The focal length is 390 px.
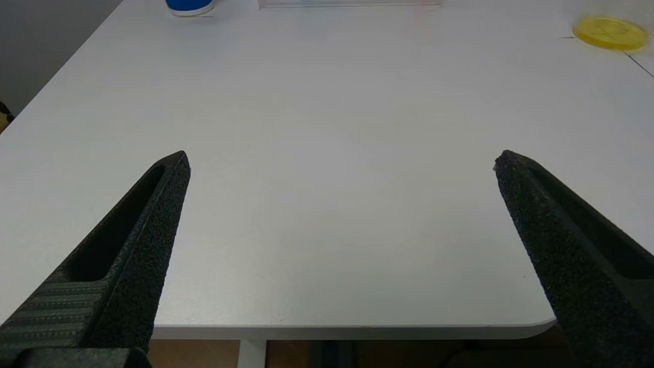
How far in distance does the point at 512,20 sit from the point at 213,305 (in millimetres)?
483

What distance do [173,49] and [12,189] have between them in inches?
9.12

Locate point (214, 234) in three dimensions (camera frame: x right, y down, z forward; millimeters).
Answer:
(-82, 37, 280)

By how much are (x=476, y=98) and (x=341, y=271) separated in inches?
9.34

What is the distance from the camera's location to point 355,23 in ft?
1.59

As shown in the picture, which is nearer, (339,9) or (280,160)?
(280,160)

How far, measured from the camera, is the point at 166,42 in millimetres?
463

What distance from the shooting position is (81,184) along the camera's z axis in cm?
31.4

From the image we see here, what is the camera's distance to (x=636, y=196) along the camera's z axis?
30.7 cm

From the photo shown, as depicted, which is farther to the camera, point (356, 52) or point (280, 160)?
point (356, 52)

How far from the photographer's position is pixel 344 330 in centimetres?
23.4

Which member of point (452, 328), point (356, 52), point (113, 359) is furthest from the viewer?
point (356, 52)

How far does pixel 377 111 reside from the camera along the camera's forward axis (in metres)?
0.37

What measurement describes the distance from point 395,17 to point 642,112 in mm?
285

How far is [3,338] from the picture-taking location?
62 millimetres

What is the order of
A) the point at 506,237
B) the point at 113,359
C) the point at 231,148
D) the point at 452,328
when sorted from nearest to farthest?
1. the point at 113,359
2. the point at 452,328
3. the point at 506,237
4. the point at 231,148

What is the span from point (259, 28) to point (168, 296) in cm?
35.6

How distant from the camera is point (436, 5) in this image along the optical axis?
0.52m

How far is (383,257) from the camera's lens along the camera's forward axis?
26.8cm

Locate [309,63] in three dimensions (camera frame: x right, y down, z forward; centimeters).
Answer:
(-2.0, -13.5, 43.1)

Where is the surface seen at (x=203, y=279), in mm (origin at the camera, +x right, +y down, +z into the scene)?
(-82, 63, 257)

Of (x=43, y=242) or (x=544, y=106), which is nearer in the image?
(x=43, y=242)

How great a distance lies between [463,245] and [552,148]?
0.467ft
